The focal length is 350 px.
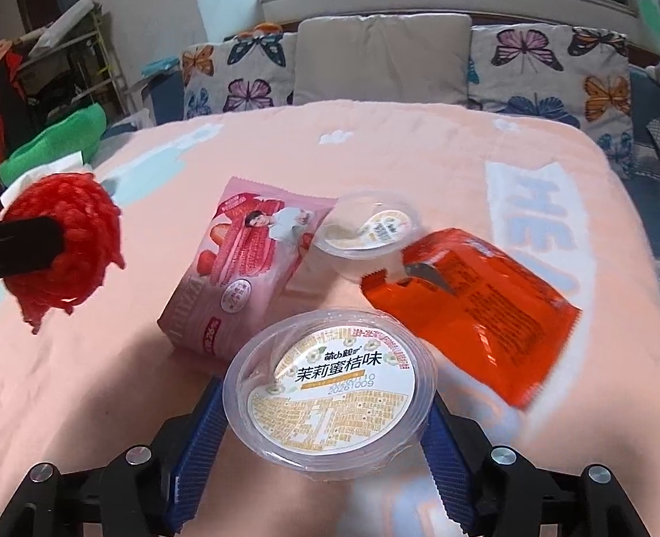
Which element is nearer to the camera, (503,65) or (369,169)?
(369,169)

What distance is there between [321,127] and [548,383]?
0.401 m

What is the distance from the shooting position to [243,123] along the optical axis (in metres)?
0.525

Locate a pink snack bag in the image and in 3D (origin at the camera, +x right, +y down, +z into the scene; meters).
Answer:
(243, 263), at (-0.047, -0.003, 0.189)

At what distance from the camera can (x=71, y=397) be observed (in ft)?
0.599

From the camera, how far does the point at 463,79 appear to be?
0.901 metres

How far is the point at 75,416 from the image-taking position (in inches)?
6.73

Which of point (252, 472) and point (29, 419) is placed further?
point (29, 419)

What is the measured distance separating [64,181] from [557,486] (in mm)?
184

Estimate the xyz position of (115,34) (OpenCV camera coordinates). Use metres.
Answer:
(-1.160, -1.328, 1.379)

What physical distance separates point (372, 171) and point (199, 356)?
235 millimetres

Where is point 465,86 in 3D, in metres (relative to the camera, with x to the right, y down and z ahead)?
(0.404, -0.550, 0.907)

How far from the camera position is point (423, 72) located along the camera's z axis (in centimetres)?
92.0

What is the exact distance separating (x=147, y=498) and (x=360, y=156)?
0.353m

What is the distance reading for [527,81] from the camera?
80.5 cm

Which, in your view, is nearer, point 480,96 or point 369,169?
point 369,169

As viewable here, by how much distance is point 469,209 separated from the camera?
0.266 meters

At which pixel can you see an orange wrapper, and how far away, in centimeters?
(479, 309), 17.1 centimeters

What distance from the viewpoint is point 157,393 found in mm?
180
